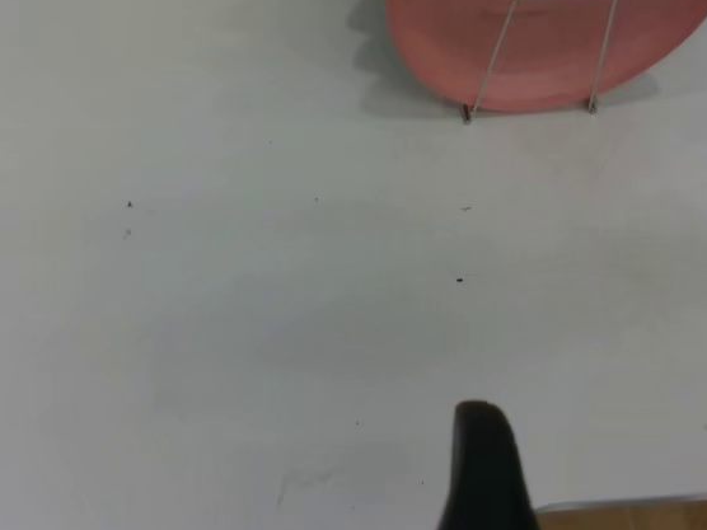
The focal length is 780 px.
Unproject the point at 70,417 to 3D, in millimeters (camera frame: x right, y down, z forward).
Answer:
(-156, 84, 430)

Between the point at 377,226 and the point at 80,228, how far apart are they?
7.23 inches

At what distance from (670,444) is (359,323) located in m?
0.181

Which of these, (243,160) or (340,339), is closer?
(340,339)

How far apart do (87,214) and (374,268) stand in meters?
0.184

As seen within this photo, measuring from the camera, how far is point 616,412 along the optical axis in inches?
16.78

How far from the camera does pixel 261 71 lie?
1.774ft

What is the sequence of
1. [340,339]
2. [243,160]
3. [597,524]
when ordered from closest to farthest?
[597,524]
[340,339]
[243,160]

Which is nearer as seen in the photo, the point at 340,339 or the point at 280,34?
the point at 340,339

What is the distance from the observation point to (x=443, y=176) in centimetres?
50.0

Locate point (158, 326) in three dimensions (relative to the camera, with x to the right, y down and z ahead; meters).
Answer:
(-0.114, 0.036, 0.455)

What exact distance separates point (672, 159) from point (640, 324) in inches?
4.74

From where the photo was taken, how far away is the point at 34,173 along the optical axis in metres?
0.505

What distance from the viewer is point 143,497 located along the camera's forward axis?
410 millimetres

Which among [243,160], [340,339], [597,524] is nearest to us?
[597,524]

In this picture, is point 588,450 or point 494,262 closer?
point 588,450

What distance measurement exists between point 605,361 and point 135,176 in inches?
12.20

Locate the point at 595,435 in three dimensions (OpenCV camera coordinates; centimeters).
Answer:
(13.1, 9.2, 42.1)

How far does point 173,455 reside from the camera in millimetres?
420

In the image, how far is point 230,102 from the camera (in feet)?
1.737

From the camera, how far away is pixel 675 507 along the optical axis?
1.329ft

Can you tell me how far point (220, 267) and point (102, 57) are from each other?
0.189 metres

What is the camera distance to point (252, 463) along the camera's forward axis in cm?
41.7
